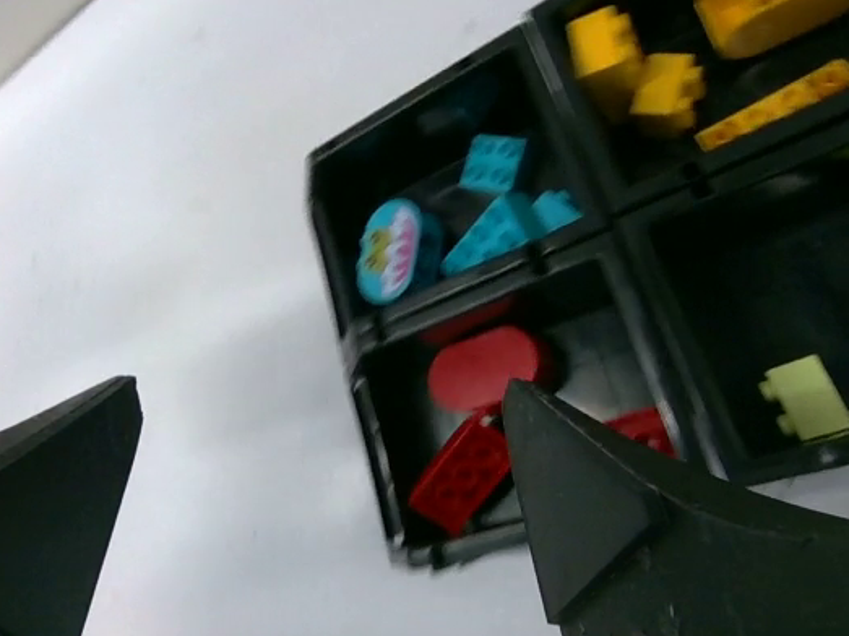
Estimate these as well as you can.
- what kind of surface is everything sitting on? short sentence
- It's all on a plain, smooth white surface.
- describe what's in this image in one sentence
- Toy building bricks are sorted by colour into black compartments, with dark gripper fingers reaching in at the edges of the view.
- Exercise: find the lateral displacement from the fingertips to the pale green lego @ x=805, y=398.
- Right: 19.9 cm
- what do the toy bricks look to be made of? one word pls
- Plastic
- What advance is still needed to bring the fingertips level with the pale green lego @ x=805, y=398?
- About 6.3 cm
